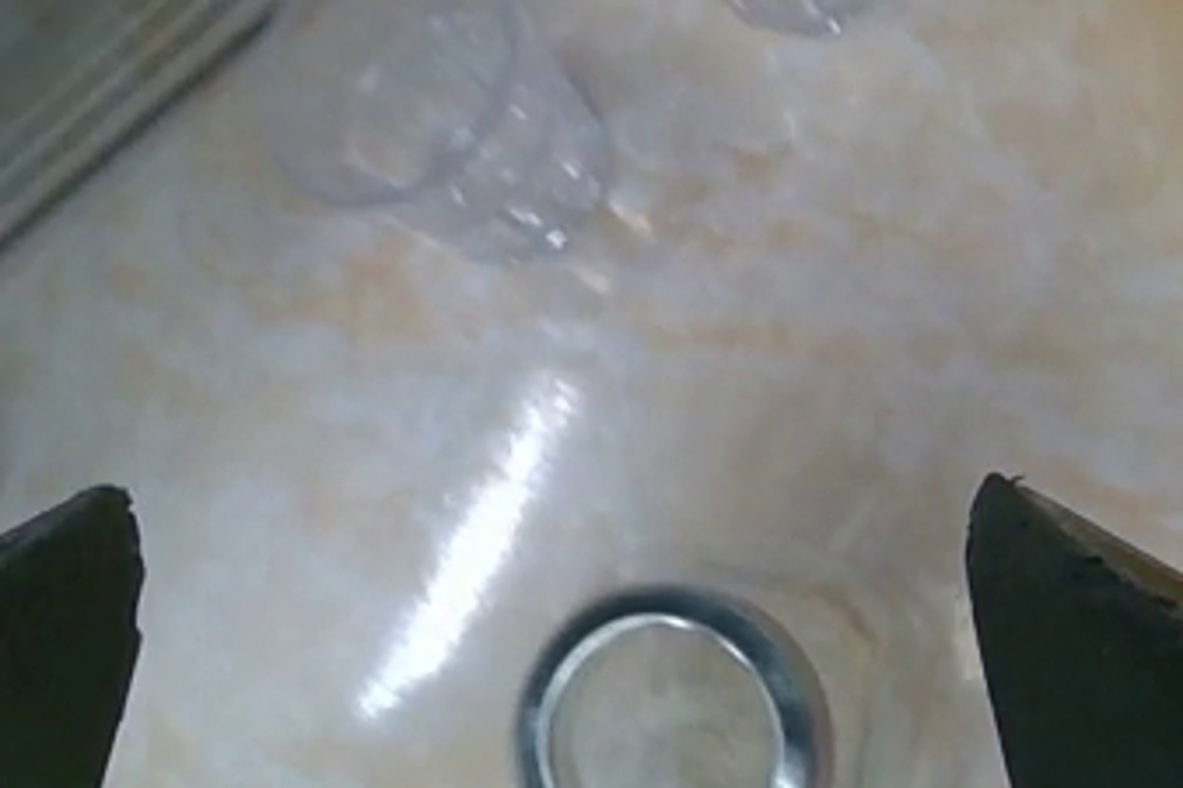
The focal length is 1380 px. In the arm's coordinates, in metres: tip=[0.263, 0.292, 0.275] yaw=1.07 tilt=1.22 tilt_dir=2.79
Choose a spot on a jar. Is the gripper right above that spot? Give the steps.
Jar: at (673, 754)
Spot straight below the gripper: (933, 675)
Error right in the picture ≈ -0.040 m
Error up in the picture ≈ -0.022 m
Picture right, in the arm's axes = (cos(yaw), sin(yaw)) = (cos(1.07), sin(1.07)) = (0.480, 0.877)
Picture up, in the arm's axes = (-sin(yaw), cos(yaw)) = (-0.877, 0.480)
Move = error right × picture right + error up × picture up = -0.040 × (0.480, 0.877) + (-0.022) × (-0.877, 0.480) = (0.000, -0.046) m
New position = tip + move = (0.263, 0.292) + (0.000, -0.046) = (0.263, 0.246) m
Length of the move = √(0.000² + (-0.046)²) = 0.046 m
Lined up (within 0.02 m)? 0.046 ≥ 0.02, so no
